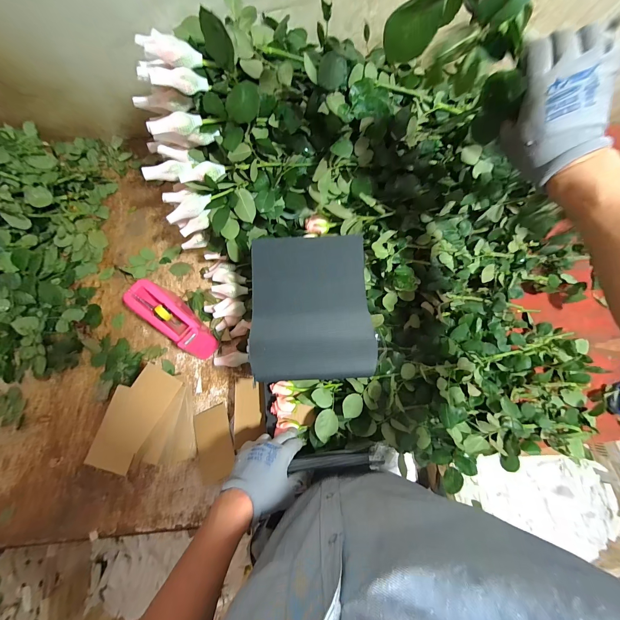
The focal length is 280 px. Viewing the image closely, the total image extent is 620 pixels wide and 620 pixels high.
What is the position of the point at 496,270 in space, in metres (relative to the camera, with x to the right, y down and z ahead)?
(0.400, -0.084, 0.593)

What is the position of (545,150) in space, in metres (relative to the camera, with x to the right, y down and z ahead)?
(0.248, -0.168, 0.292)

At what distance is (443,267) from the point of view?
1.900 ft

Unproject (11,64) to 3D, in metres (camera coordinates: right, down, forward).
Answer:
(-0.688, -0.566, 0.637)

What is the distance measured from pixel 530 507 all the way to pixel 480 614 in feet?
4.084

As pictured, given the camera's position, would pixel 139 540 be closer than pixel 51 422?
No

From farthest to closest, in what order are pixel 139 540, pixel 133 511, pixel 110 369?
pixel 139 540
pixel 110 369
pixel 133 511

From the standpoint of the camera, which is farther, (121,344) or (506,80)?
(121,344)

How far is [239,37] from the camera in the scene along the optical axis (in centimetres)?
43.3

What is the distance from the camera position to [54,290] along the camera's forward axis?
653 mm

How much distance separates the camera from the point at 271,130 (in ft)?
1.630

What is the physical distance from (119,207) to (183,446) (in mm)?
652

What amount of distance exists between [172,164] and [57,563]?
4.464 feet

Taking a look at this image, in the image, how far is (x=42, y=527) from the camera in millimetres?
551

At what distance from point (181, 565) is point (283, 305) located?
0.366m

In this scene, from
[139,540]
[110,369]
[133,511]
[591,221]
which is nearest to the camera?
[591,221]

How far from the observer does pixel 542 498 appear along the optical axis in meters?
1.046

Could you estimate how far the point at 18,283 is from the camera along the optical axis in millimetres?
621

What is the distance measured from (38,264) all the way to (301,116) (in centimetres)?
67.3

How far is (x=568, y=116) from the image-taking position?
27.3 cm

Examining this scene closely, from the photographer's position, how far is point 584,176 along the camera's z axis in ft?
0.904

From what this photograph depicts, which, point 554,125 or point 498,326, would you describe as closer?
point 554,125

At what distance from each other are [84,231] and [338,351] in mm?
739
